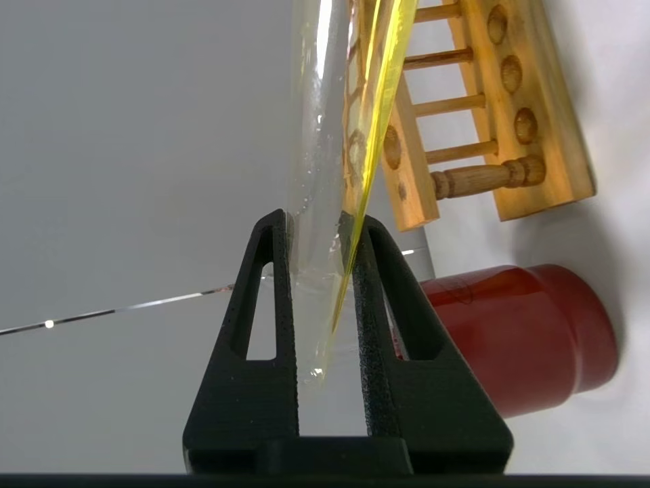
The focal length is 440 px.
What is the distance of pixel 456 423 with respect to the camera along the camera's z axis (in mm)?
71

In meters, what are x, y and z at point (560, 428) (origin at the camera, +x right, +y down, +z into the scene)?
(0.149, 0.117, 0.293)

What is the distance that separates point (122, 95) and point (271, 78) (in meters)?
0.150

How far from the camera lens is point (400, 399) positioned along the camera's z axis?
0.075 m

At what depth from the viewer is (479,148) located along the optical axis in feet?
0.877

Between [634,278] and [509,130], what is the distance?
3.82 inches

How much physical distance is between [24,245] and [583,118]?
0.445 metres

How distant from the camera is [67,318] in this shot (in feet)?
1.270

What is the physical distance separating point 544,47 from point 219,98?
0.975ft

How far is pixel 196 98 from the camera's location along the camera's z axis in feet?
1.390

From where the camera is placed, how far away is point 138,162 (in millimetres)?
409

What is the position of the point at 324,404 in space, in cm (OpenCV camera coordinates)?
(-0.1, 15.1, 41.5)

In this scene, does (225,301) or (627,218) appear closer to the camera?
(627,218)

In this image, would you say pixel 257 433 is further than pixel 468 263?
No

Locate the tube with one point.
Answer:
(325, 135)

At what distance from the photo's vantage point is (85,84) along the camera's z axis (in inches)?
15.96

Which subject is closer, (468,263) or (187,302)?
(468,263)

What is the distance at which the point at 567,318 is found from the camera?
0.226 m
